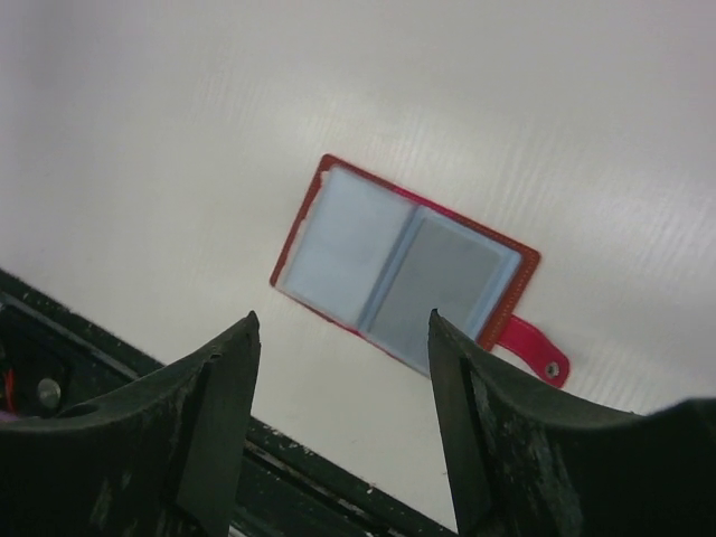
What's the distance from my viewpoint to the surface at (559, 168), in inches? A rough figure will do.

approximately 10 inches

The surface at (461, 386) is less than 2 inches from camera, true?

no

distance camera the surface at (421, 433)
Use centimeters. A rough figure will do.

approximately 30 centimeters

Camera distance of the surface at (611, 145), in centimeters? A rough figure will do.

approximately 25 centimeters

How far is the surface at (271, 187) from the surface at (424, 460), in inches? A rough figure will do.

approximately 9 inches

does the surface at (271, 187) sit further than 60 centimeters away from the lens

no

